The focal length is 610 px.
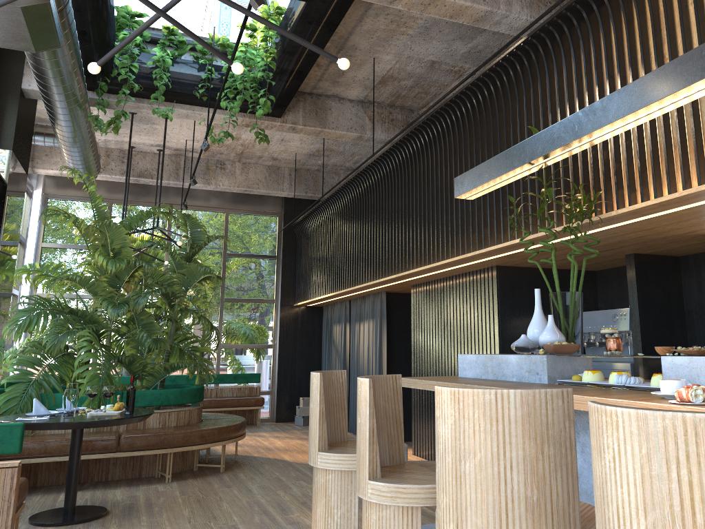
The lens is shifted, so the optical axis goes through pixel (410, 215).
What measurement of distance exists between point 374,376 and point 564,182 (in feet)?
6.88

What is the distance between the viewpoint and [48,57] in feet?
15.8

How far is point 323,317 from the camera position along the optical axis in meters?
11.1

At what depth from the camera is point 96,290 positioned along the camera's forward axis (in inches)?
266

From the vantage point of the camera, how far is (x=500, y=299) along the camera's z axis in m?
5.89

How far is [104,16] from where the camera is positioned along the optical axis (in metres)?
5.25

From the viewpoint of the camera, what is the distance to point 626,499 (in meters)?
1.22

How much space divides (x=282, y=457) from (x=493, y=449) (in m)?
6.06

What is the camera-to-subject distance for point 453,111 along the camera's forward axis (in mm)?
5808

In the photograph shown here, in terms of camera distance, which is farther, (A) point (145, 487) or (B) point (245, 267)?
(B) point (245, 267)

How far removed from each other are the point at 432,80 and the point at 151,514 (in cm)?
534

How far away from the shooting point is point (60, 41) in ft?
14.4

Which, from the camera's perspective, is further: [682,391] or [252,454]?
[252,454]

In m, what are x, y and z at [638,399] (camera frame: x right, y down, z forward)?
(0.83, 0.67, 2.23)

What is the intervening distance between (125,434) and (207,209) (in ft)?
19.1

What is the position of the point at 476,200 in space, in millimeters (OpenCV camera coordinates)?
(578, -136, 5362)

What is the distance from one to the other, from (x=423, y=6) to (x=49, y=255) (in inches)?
321

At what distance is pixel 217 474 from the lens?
6.23 meters

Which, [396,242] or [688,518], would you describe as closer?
[688,518]

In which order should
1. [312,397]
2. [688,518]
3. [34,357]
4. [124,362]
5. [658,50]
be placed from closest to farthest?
[688,518]
[312,397]
[658,50]
[34,357]
[124,362]

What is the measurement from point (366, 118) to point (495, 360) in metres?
4.94

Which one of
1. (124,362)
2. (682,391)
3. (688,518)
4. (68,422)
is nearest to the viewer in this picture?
(688,518)

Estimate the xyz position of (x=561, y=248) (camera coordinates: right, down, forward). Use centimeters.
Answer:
(122, 27, 495)
